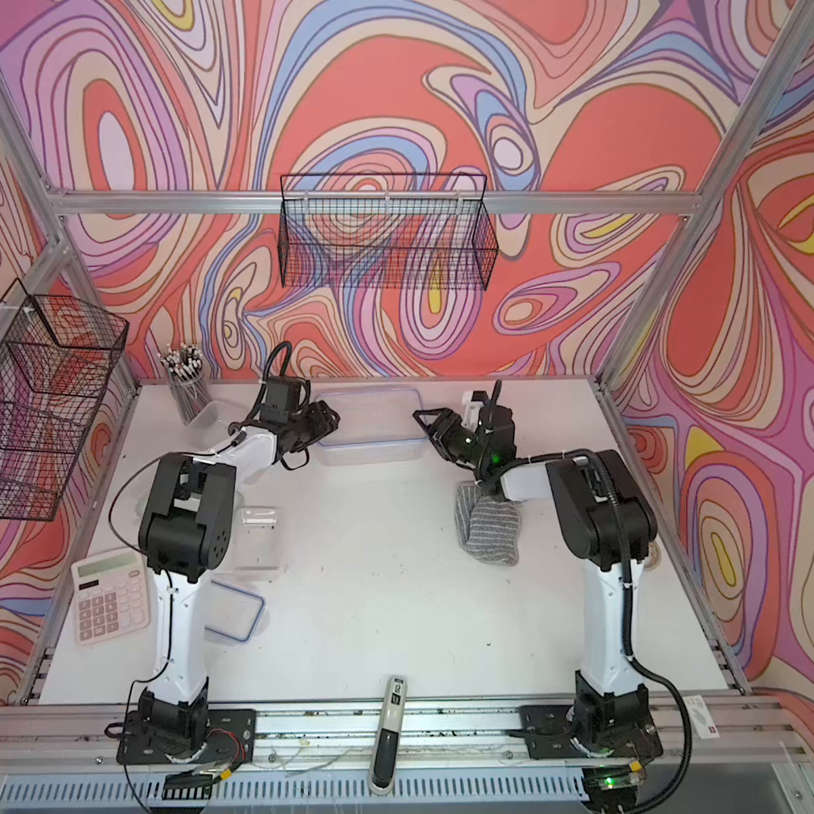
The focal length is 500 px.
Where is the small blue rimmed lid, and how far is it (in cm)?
(229, 612), 87.2 cm
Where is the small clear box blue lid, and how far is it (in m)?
(255, 550), 0.949 m
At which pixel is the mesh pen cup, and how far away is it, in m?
(184, 363), 1.007 m
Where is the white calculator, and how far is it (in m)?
(108, 594), 0.863 m
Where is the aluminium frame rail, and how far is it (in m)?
(60, 201), 0.894 m
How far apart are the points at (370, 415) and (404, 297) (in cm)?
27.9
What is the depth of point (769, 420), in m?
0.780
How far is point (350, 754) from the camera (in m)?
0.737
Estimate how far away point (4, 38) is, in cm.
73.3
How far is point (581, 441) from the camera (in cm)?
111.6
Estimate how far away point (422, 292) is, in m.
1.092
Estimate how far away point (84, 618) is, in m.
0.846
